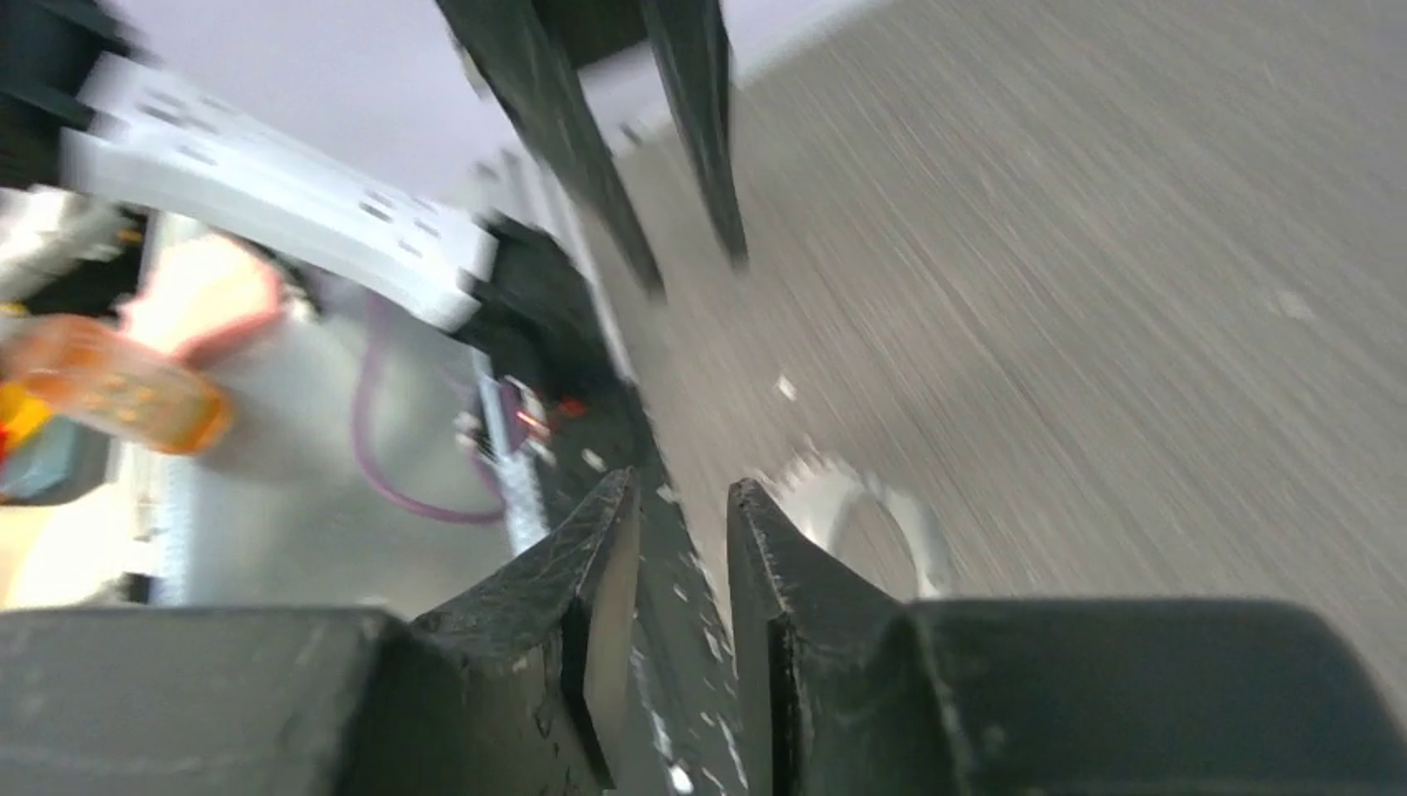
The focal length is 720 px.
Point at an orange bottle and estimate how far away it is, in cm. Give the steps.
Pixel: (90, 372)
Edge pixels: (95, 427), (138, 343)
Span in the image = √((138 − 95)² + (427 − 343)²) = 94 px
Actual span ≈ 8.4 cm
Depth = focal length × actual span ÷ span in the image = 720 × 8.4 ÷ 94 = 64.3 cm
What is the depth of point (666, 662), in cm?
44.9
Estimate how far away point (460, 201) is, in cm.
74.7
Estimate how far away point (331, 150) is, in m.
0.684
